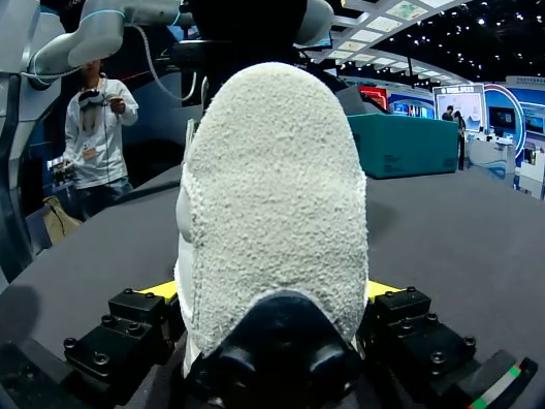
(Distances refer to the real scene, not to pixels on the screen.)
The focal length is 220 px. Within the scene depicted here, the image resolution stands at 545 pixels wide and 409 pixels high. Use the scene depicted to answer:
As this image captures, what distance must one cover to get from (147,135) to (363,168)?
264.5 centimetres

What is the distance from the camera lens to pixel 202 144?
6.6 cm

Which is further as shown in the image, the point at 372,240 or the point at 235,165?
the point at 372,240

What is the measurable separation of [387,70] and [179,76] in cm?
643.9

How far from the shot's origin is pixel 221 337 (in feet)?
0.191

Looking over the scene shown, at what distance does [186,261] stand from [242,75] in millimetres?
67

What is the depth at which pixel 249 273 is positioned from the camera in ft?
0.198

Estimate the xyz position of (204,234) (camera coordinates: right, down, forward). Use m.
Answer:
(-0.020, 0.009, 0.063)

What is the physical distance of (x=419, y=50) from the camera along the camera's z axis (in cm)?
417.7

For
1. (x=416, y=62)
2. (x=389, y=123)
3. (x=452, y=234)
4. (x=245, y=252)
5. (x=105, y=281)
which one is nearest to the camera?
(x=245, y=252)

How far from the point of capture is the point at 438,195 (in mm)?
304

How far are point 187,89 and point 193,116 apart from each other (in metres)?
0.378

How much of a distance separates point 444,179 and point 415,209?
24.9 cm

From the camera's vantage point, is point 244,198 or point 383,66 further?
point 383,66

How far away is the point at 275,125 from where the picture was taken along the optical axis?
6.6cm

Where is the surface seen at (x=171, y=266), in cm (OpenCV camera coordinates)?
(-9.5, 6.0, 18.7)

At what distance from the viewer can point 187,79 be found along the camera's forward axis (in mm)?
2248

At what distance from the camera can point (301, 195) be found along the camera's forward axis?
6.4 cm

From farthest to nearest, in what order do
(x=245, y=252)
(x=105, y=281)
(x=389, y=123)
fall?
1. (x=389, y=123)
2. (x=105, y=281)
3. (x=245, y=252)

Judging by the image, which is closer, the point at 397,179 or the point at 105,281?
the point at 105,281

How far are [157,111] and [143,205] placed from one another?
2465 millimetres

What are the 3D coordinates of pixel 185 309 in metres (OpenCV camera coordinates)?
(-0.030, 0.037, 0.066)

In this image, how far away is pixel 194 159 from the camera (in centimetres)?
6.6
